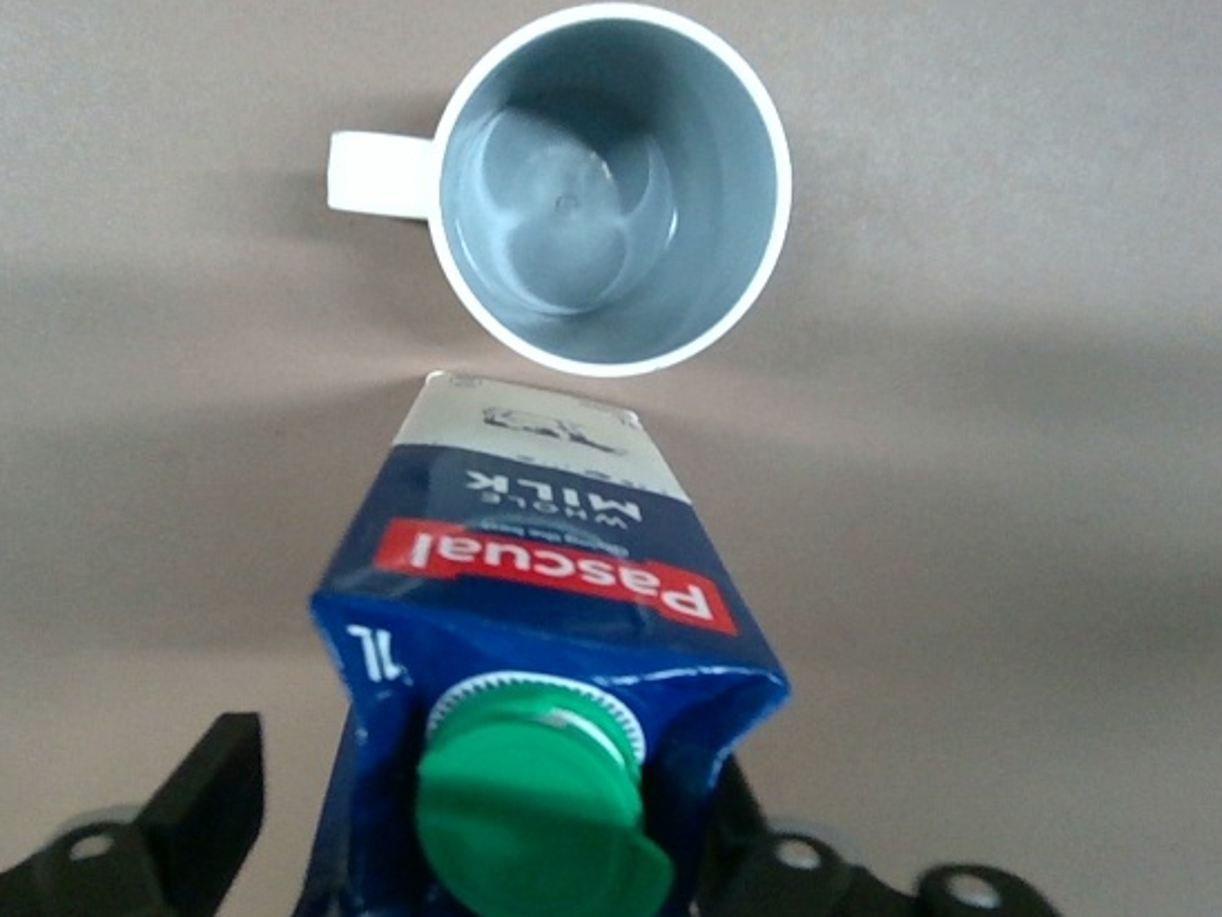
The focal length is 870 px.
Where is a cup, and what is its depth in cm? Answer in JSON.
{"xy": [598, 181], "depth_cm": 28.5}
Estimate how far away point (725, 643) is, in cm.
12.6
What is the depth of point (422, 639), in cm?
11.5
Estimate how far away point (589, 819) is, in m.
0.112
